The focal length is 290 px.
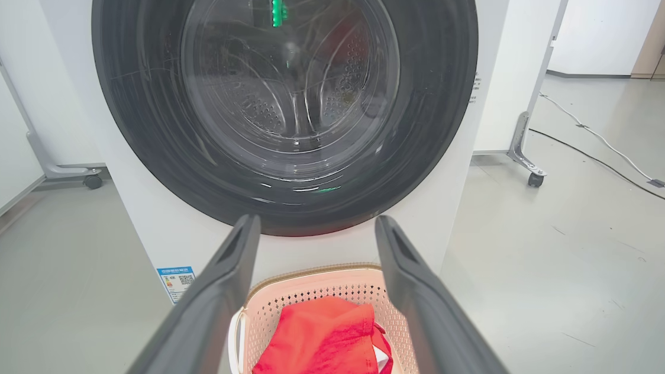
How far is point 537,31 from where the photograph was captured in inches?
35.06

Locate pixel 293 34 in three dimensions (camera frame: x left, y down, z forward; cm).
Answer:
(5.2, -20.2, 37.5)

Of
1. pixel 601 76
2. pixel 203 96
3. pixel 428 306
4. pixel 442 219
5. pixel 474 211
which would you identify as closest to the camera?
pixel 428 306

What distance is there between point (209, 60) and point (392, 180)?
301 millimetres

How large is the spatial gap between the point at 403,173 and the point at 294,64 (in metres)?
0.22

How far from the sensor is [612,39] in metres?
2.40

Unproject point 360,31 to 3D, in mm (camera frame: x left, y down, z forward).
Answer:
(-37, -204, 373)

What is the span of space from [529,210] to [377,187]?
709 mm

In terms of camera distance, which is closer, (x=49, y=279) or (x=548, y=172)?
(x=49, y=279)

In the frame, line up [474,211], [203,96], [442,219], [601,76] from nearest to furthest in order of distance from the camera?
[203,96] → [442,219] → [474,211] → [601,76]

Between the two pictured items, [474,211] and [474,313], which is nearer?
[474,313]

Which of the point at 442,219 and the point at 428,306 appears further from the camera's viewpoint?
the point at 442,219

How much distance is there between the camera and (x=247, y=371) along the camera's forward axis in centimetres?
39.0

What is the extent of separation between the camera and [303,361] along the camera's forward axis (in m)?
0.40

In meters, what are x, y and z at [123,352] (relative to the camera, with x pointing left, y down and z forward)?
(0.377, 0.300, 0.507)

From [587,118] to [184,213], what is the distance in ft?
7.06

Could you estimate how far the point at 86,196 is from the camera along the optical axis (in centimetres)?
92.1

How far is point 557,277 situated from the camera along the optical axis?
680 millimetres

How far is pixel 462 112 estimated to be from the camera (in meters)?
0.38

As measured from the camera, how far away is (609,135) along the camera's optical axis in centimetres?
143.6

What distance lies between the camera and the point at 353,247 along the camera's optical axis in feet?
1.77

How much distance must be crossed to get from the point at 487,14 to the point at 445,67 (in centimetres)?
8.8

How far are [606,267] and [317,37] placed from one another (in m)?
0.85
